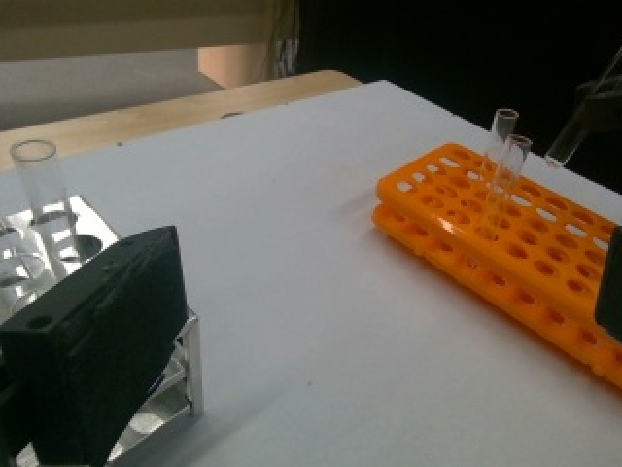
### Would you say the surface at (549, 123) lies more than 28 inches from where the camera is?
Yes

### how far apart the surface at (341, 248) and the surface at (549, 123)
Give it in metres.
About 0.908 metres, straight-line.

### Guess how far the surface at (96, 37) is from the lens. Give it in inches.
Around 55.4 inches.

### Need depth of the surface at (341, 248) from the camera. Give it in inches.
I'd say 12.9 inches.

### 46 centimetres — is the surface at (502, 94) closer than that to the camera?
No

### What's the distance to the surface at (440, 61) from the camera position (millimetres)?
1173 millimetres or so.

